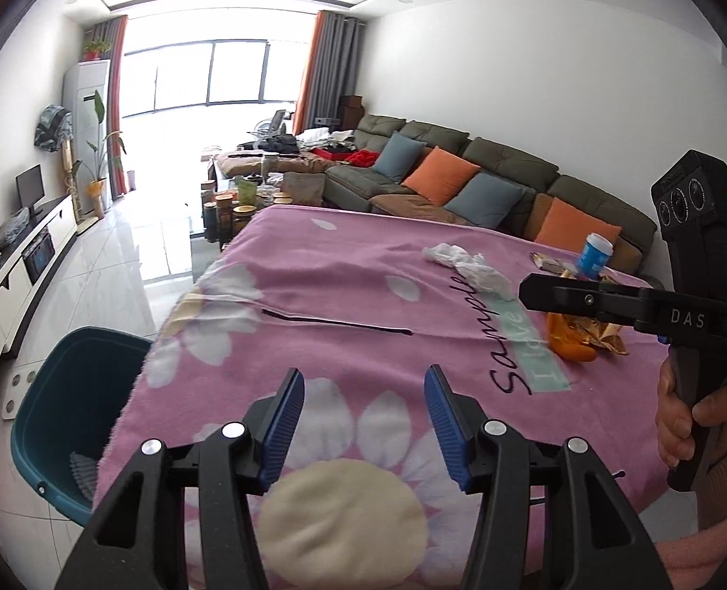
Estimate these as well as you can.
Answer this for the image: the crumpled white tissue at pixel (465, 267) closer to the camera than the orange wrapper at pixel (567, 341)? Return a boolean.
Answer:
false
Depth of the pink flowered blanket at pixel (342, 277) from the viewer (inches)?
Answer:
10.9 inches
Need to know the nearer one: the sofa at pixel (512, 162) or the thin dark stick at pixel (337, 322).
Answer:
the thin dark stick
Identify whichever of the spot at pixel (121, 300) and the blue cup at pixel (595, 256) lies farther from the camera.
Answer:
the spot at pixel (121, 300)
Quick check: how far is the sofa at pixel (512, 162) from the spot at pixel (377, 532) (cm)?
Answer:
192.5 centimetres
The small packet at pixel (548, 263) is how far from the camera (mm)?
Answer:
397 millimetres
